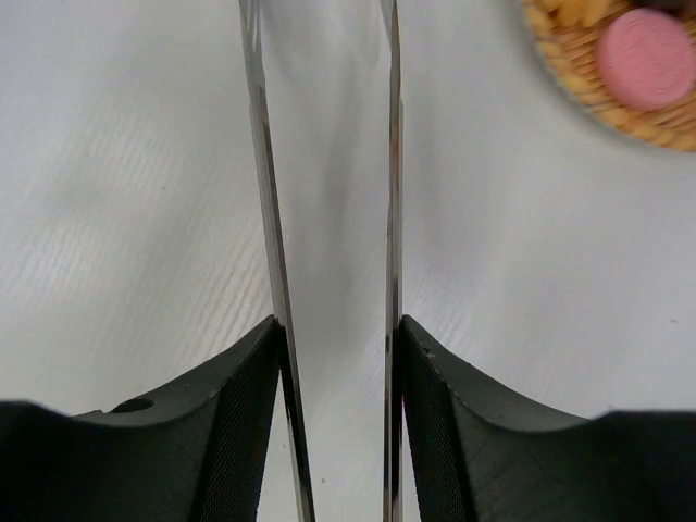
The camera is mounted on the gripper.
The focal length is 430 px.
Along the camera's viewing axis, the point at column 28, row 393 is 196 millimetres out.
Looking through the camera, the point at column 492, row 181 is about 201 millimetres away.
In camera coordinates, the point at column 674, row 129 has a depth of 186 millimetres.
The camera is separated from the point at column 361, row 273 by 201 millimetres.
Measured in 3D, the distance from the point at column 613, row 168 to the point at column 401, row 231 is 108 millimetres.
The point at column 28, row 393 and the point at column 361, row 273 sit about 165 millimetres from each other.
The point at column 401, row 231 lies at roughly 200 millimetres from the camera.
